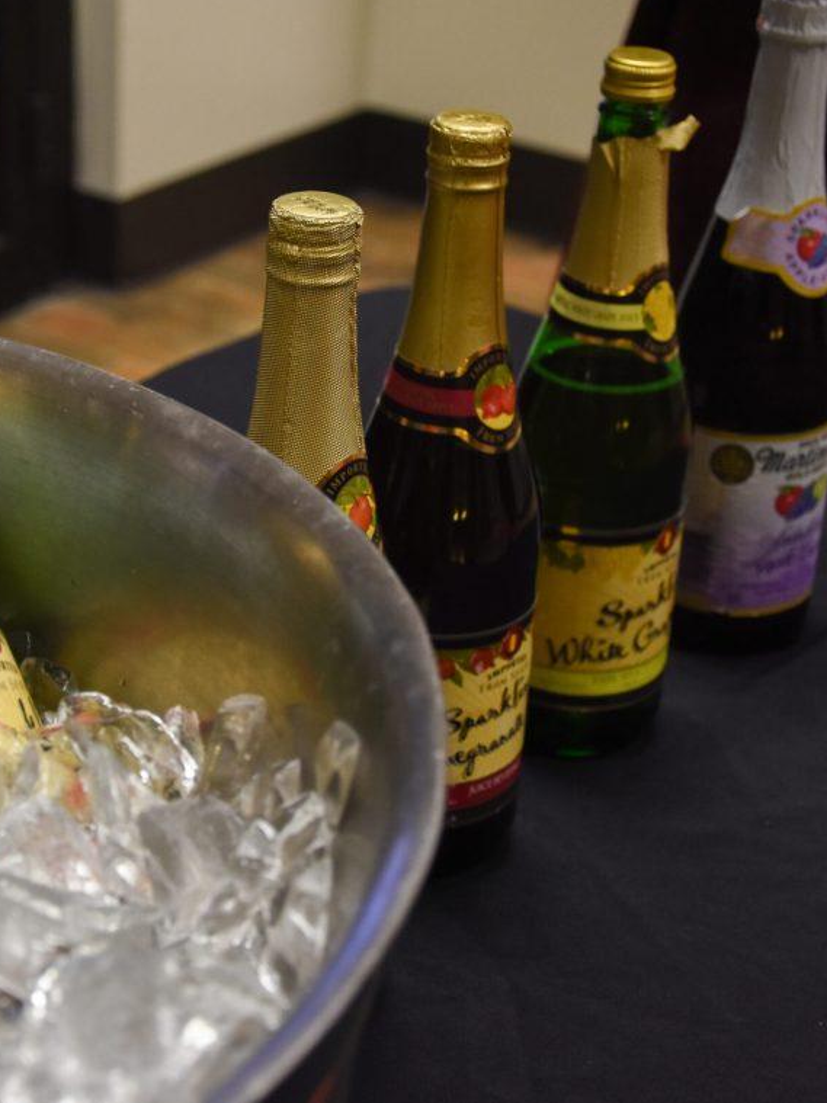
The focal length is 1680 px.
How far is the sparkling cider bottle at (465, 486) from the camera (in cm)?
67.0
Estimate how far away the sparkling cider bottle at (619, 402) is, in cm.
73.3
